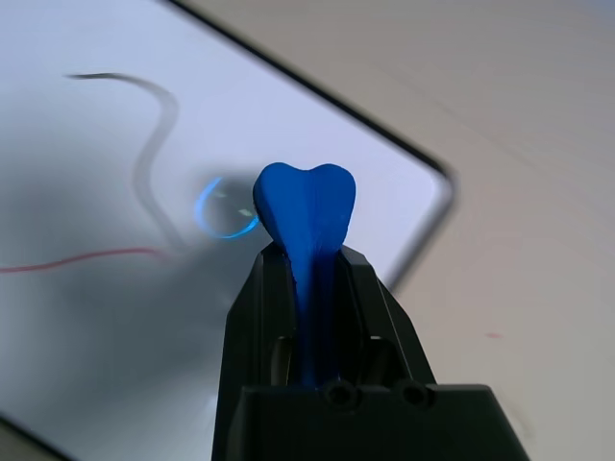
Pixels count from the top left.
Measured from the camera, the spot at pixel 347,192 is 13.3 cm away.
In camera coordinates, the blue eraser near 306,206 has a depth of 12.7 cm.
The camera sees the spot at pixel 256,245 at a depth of 20.8 cm.
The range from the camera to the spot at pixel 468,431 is 6.1 cm.
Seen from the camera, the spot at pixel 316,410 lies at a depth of 6.2 cm.
